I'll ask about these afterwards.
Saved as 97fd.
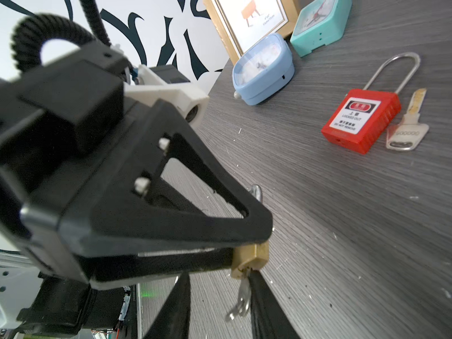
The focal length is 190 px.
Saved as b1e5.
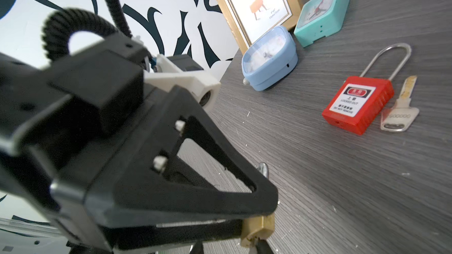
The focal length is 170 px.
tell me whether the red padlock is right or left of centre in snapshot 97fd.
right

